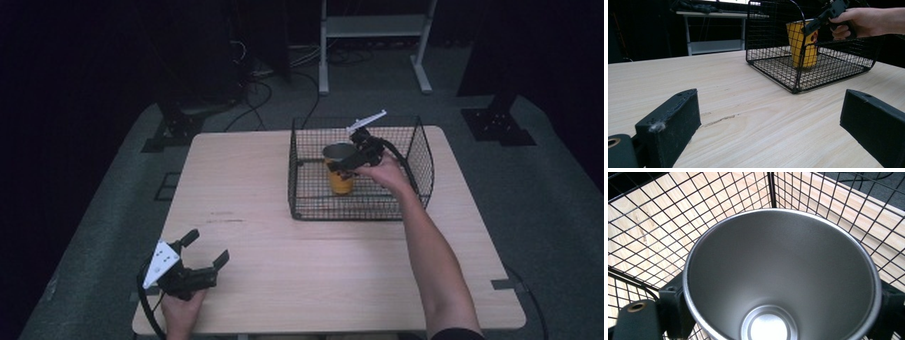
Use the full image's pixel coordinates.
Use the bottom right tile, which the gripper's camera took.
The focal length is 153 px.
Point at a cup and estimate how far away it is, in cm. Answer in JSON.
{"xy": [783, 269], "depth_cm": 10.4}
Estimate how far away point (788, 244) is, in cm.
9.4
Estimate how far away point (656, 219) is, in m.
0.308
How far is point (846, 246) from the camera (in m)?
0.074
